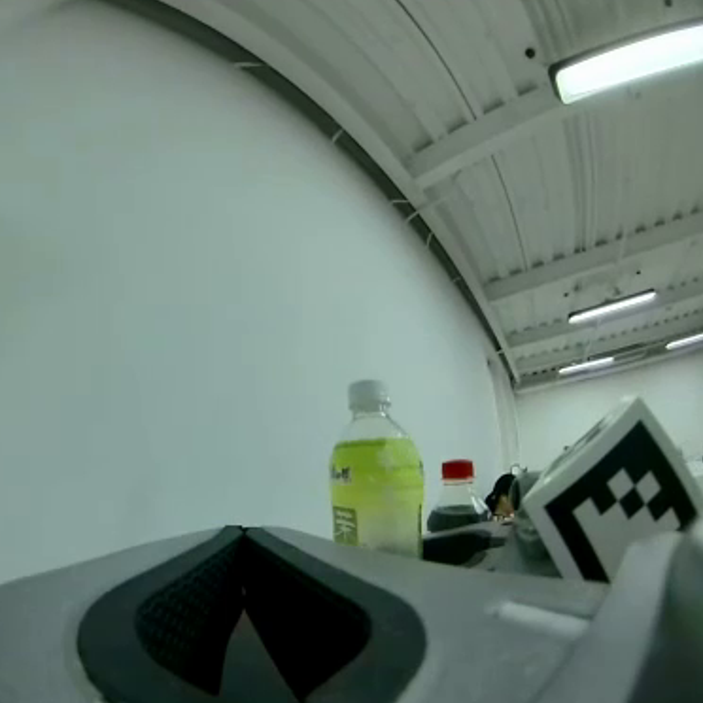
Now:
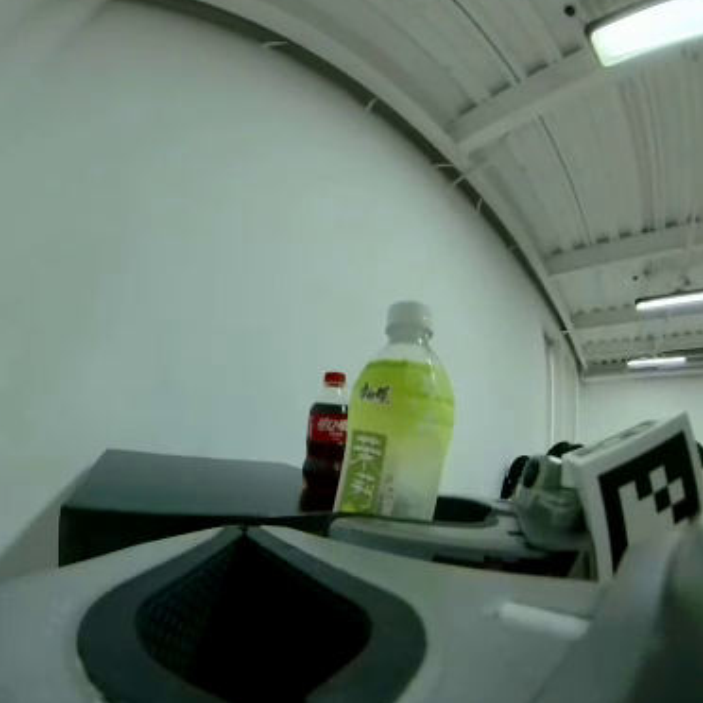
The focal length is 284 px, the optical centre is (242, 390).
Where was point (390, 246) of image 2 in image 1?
[370, 281]
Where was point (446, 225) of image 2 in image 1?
[408, 260]
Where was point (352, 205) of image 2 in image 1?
[334, 236]
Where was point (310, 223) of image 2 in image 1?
[300, 254]
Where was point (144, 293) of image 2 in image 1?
[107, 337]
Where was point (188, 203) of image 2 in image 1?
[164, 215]
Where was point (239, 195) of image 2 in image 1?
[224, 214]
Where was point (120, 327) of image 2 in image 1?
[70, 392]
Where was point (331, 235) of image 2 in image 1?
[321, 268]
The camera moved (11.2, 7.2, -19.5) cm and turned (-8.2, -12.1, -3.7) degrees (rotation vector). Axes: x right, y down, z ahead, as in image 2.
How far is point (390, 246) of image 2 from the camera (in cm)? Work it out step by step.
Same point in image 1: (370, 281)
Lens distortion: too large to triangulate
Estimated depth ≈ 97.7 cm
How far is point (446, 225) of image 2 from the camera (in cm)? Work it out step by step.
Same point in image 1: (408, 260)
Lens distortion: too large to triangulate
Estimated depth ≈ 123.7 cm
